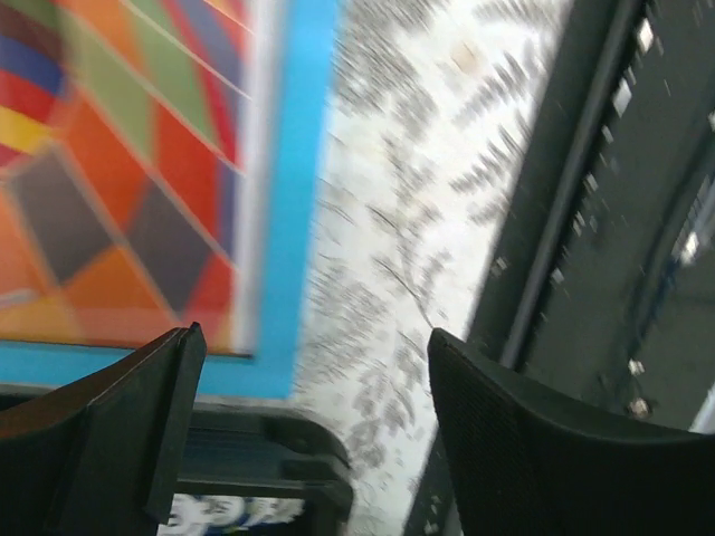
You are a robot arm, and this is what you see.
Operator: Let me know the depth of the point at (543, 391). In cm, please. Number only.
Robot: 9.5
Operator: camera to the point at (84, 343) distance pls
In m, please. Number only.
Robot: 0.225
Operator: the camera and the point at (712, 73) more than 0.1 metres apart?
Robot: Yep.
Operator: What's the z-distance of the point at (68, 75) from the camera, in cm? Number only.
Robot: 17.8
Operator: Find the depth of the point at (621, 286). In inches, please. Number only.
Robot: 10.4
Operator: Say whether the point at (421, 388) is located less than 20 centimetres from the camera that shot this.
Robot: Nope.
